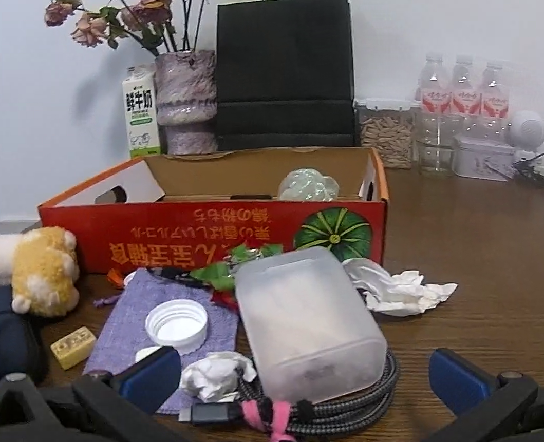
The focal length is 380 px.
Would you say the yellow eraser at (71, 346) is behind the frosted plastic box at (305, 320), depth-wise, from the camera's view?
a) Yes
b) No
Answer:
a) Yes
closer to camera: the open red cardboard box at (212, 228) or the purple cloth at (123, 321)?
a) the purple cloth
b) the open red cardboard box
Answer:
a) the purple cloth
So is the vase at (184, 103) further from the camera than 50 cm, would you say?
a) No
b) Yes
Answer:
b) Yes
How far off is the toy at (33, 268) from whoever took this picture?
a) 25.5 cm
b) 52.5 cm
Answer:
a) 25.5 cm
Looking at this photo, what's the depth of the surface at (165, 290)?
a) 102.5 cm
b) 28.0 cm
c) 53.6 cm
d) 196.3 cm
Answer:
b) 28.0 cm
